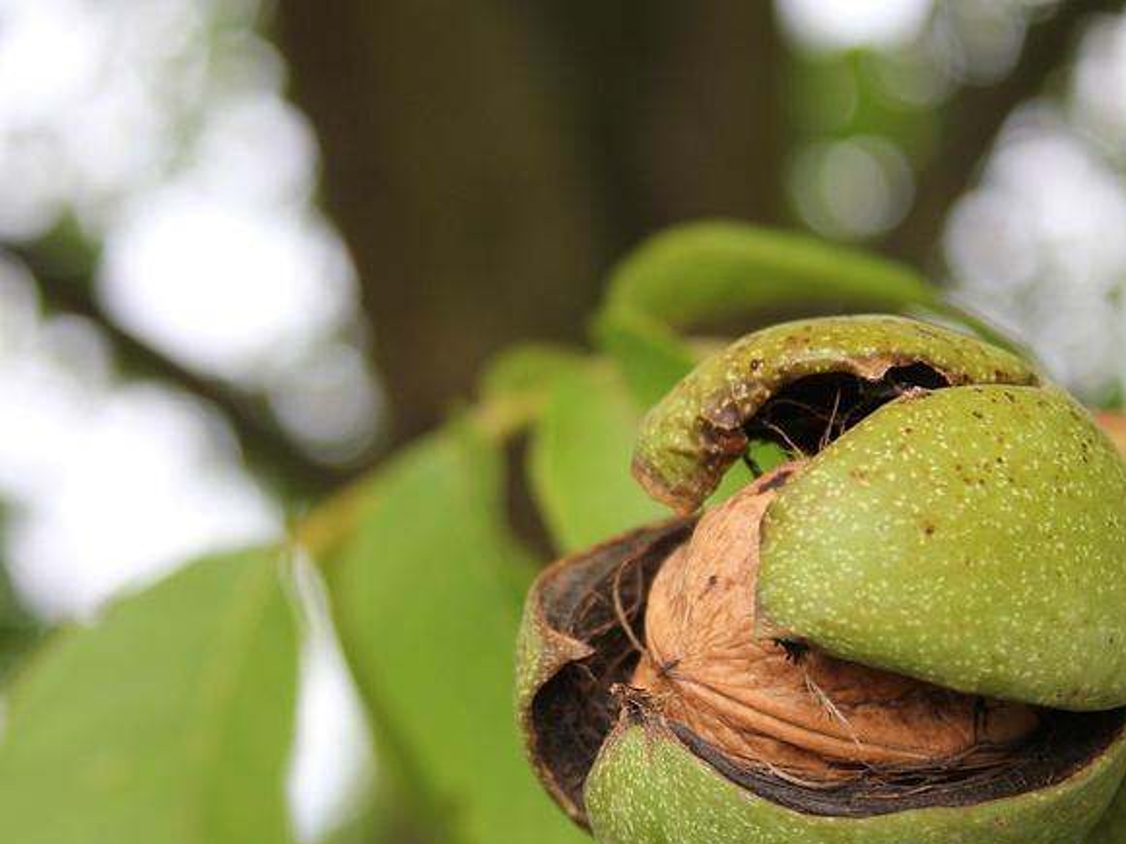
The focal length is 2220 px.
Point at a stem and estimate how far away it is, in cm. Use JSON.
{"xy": [358, 491], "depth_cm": 25.0}
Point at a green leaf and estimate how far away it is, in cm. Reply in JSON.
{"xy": [464, 713], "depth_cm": 22.7}
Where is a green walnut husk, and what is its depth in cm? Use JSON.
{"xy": [861, 602], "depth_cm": 15.2}
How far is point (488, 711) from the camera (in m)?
0.23
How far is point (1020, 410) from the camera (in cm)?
16.0
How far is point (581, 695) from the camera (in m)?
0.17
